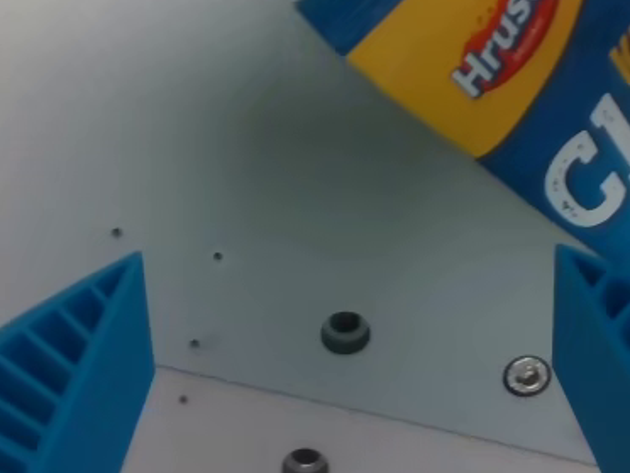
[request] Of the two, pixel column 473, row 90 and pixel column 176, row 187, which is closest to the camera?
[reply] pixel column 473, row 90
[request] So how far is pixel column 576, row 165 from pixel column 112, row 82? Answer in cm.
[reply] 15.1 centimetres
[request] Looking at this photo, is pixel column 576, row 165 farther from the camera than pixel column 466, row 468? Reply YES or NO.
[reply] NO
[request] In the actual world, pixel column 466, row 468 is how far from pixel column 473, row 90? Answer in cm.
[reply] 16.3 centimetres
